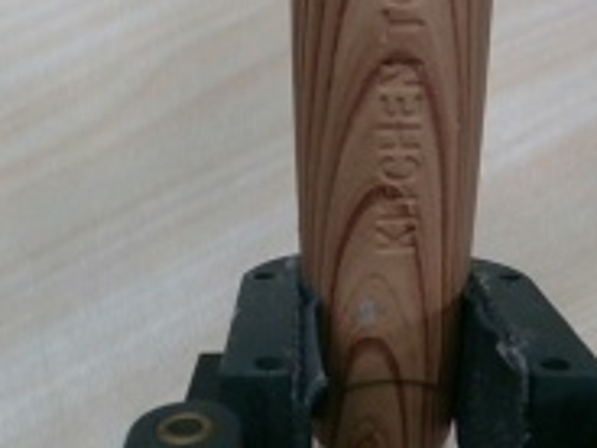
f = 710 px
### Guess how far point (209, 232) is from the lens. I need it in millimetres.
198 millimetres.

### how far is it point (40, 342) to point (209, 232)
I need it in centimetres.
5.3 centimetres.

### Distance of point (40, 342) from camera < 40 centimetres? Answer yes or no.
Yes.

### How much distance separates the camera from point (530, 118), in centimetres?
21.4 centimetres.

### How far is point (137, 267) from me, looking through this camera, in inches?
7.6 inches.

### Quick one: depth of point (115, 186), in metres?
0.203 metres.

